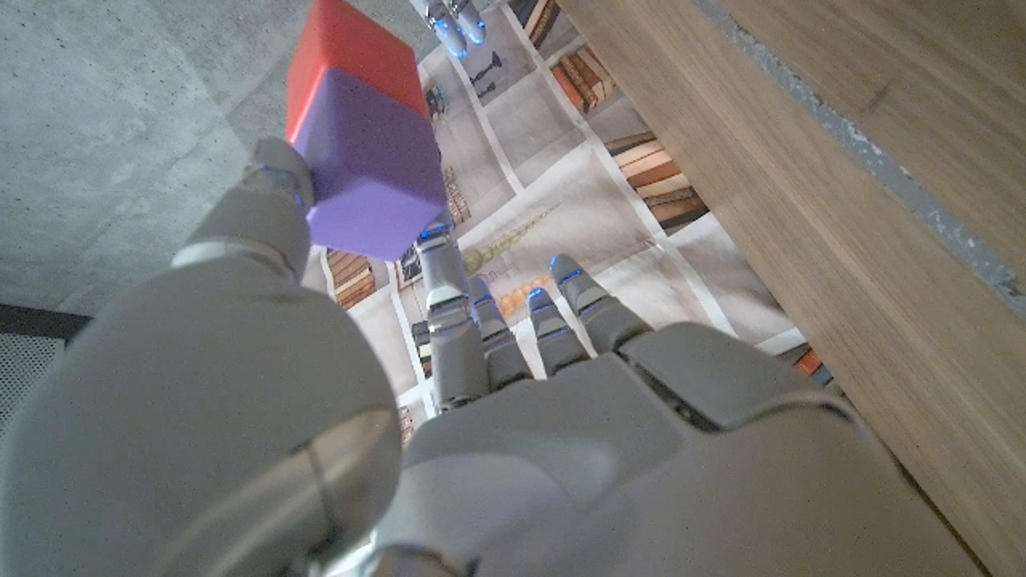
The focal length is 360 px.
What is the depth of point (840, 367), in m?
0.385
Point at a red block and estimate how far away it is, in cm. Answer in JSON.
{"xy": [347, 45], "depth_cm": 13.1}
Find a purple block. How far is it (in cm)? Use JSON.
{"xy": [364, 141], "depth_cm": 11.7}
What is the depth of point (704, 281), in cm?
49.3
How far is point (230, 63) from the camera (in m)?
0.708
